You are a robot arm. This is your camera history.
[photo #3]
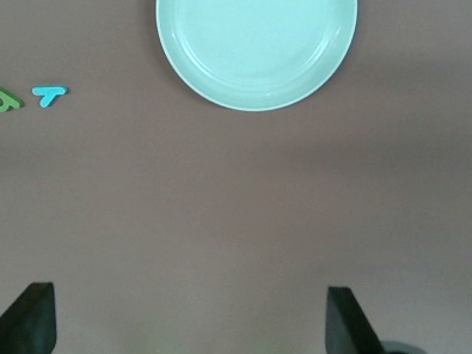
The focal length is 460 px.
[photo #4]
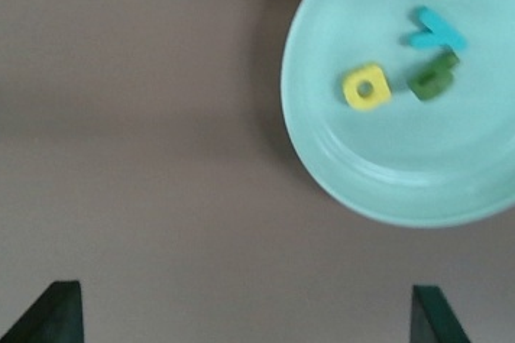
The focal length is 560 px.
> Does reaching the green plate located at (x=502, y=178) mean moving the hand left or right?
right
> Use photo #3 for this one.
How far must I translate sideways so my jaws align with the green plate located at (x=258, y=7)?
0.048 m to the right
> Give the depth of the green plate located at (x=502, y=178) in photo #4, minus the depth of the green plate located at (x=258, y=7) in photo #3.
-0.120 m
